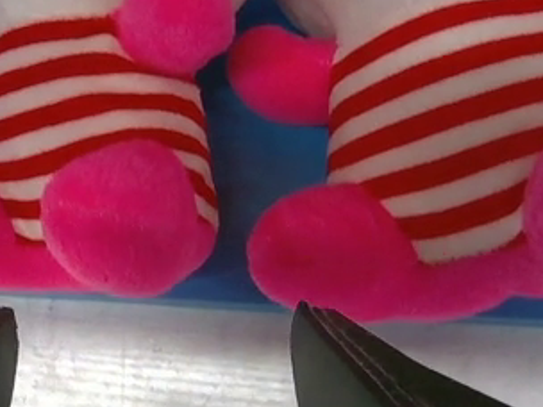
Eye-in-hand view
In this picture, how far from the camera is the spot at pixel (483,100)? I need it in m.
It's about 0.185 meters away.

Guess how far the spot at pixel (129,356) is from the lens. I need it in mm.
The depth is 248 millimeters.

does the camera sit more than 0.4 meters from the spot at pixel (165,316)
no

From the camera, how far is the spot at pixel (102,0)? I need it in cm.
19.7 centimeters.

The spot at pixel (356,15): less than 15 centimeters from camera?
no

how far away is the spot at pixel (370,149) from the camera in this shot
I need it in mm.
About 201 millimeters.

